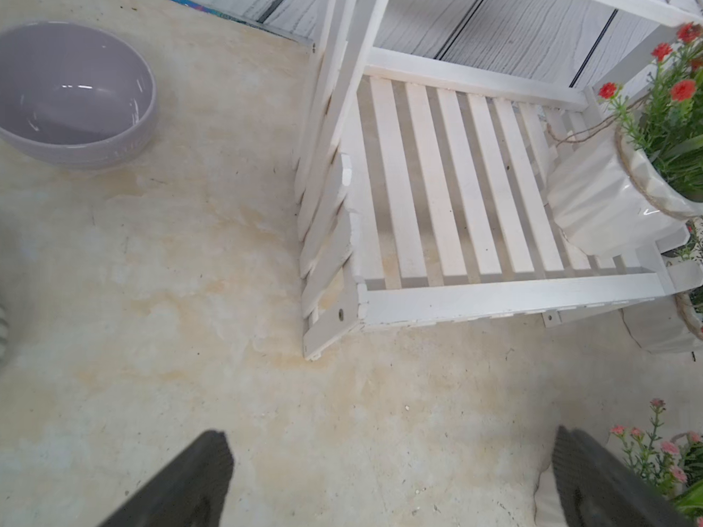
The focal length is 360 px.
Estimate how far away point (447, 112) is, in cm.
30.3
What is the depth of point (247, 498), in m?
0.266
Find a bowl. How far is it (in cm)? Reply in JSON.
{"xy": [61, 86], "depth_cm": 30.4}
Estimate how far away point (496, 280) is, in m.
0.256
